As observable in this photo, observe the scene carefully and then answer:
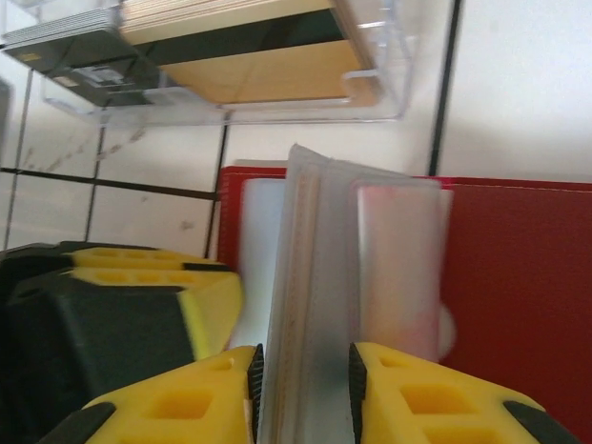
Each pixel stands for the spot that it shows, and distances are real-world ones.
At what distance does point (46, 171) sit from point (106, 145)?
0.222ft

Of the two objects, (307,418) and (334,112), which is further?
(334,112)

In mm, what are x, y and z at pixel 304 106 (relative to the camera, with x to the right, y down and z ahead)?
(4, -48, 157)

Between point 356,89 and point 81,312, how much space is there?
113 mm

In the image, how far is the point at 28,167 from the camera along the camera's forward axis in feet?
0.90

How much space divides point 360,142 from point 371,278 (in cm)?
6.0

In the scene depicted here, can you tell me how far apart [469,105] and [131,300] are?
12.9 cm

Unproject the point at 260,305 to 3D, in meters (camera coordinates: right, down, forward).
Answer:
(-0.014, 0.034, 0.153)

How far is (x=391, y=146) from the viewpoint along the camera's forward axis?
0.14 m

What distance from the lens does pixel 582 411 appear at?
0.11m

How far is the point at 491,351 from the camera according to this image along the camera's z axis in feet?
0.39

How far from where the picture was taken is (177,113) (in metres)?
0.20

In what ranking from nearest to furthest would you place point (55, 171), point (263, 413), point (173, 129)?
point (263, 413), point (173, 129), point (55, 171)

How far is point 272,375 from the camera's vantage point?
9.8cm

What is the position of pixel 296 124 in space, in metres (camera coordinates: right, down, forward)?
(0.000, -0.042, 0.164)

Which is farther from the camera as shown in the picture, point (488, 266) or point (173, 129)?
point (173, 129)

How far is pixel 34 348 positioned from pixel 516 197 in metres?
0.15

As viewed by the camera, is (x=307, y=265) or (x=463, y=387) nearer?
(x=463, y=387)

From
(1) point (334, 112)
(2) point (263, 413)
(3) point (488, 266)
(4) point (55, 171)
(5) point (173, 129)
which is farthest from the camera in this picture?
(4) point (55, 171)

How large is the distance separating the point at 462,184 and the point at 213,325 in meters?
0.10

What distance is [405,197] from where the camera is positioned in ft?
0.38

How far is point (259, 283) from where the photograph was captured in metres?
0.15

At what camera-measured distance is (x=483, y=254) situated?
0.12 m
